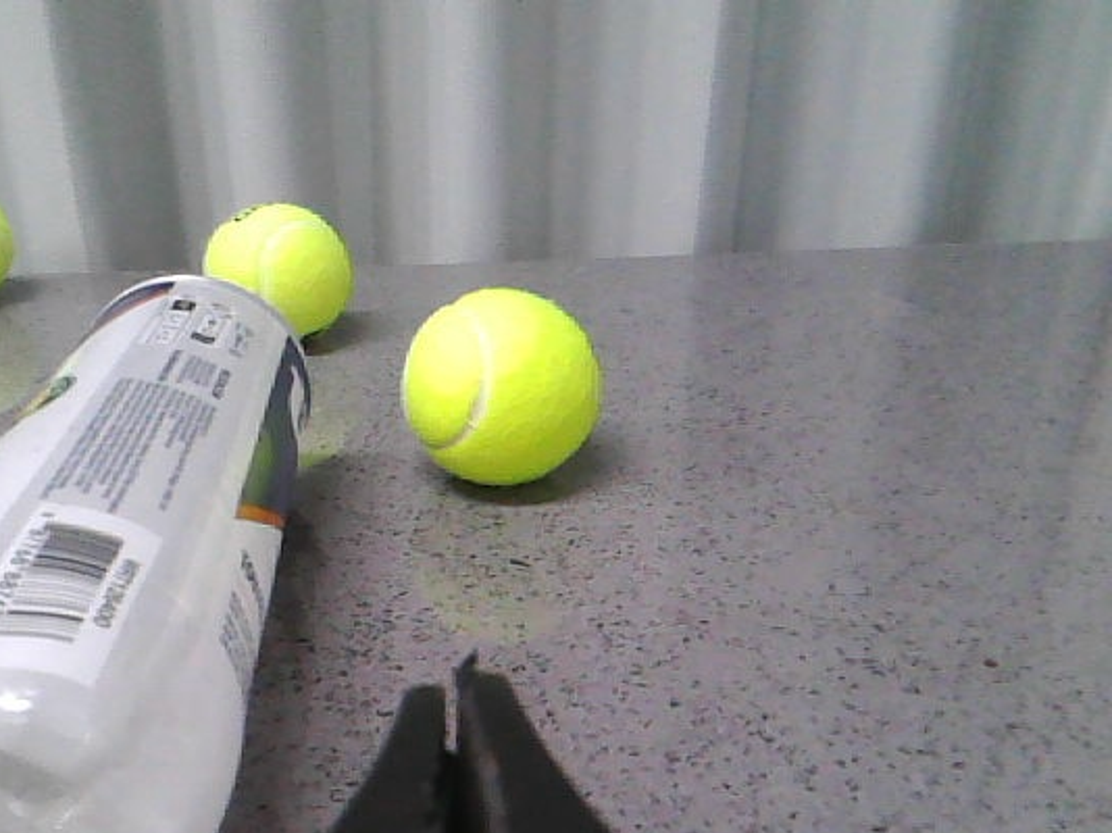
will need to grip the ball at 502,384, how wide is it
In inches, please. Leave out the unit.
2.6

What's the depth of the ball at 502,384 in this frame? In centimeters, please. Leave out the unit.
31.8

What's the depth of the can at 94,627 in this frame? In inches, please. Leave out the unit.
6.8

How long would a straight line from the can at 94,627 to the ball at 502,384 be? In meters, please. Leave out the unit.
0.173

